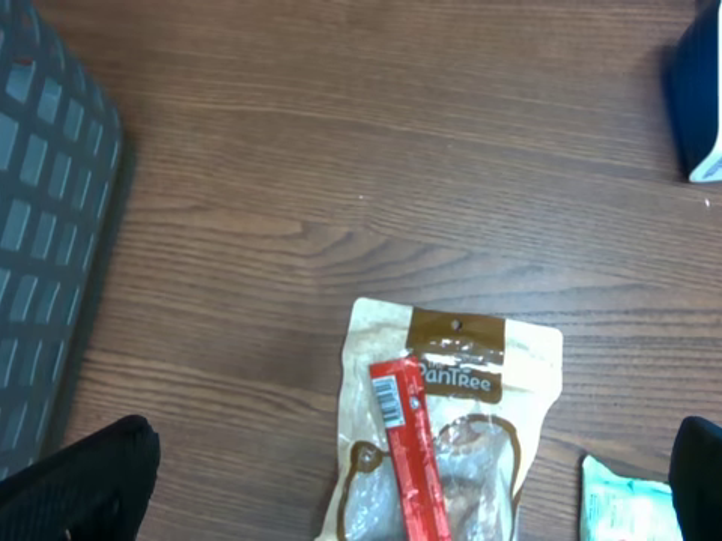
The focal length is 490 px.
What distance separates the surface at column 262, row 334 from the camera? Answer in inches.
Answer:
roughly 14.5 inches
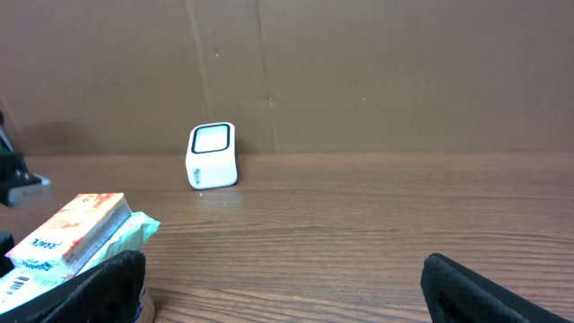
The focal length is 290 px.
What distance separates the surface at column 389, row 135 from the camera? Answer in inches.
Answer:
roughly 23.3 inches
